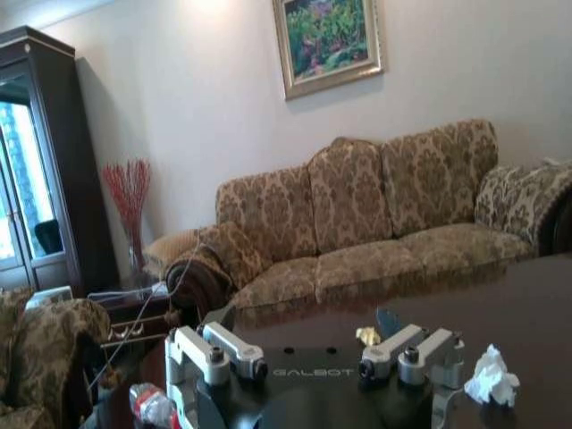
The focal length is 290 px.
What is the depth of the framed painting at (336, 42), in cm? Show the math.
Actual size ≈ 78.4 cm
Endpoints: (279, 49), (379, 38)
Apparent size = √((379 - 279)² + (49 - 38)²) = 101 px
Distance = focal length × actual size / apparent size = 290 × 78.4 / 101 = 225.1 cm
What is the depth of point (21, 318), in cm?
121.9
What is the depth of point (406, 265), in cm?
147.3
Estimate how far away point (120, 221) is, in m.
2.71
